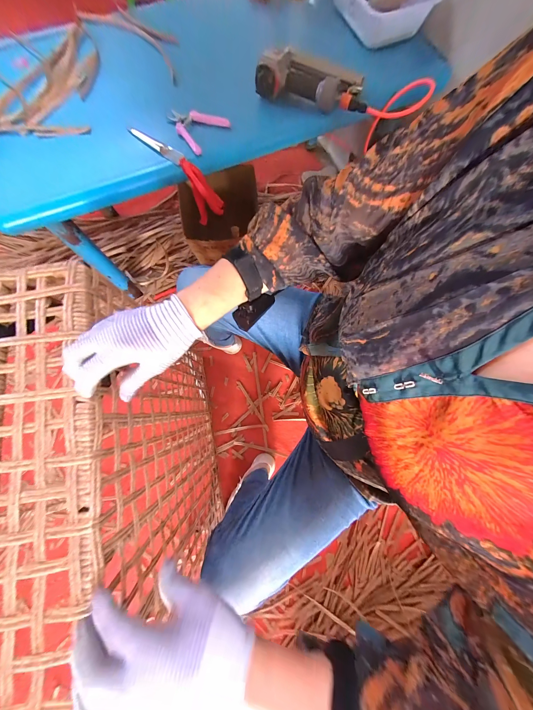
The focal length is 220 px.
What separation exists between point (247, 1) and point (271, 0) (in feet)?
0.217

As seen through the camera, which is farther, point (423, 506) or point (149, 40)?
point (149, 40)

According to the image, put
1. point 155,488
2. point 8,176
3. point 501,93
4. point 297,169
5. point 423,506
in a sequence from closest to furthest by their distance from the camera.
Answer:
1. point 501,93
2. point 423,506
3. point 155,488
4. point 8,176
5. point 297,169

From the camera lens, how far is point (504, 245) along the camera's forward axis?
0.461 ft

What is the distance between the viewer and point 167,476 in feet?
1.440

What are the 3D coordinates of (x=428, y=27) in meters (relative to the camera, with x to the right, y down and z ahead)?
(0.431, -0.869, 0.595)

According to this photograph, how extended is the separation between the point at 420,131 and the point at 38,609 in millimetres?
563

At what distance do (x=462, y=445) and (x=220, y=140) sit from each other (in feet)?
2.465

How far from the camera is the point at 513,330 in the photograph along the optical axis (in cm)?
13.9

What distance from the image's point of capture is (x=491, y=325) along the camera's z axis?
0.147 m

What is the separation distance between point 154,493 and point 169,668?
0.226 metres

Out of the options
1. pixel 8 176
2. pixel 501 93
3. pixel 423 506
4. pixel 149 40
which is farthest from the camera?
pixel 149 40

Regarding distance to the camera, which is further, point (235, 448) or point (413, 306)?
point (235, 448)

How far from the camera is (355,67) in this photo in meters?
0.661

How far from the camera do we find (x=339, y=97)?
526mm

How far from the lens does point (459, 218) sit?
161mm

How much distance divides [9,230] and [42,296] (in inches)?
16.11

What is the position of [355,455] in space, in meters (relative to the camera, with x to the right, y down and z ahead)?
(0.122, 0.139, 0.309)

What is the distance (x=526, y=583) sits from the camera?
0.157 m

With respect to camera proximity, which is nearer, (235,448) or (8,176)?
(8,176)

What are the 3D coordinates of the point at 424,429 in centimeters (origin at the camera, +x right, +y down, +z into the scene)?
(13.7, 6.5, 19.4)

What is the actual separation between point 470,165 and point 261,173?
1.235 m

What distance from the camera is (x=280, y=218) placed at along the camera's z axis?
27.7 centimetres
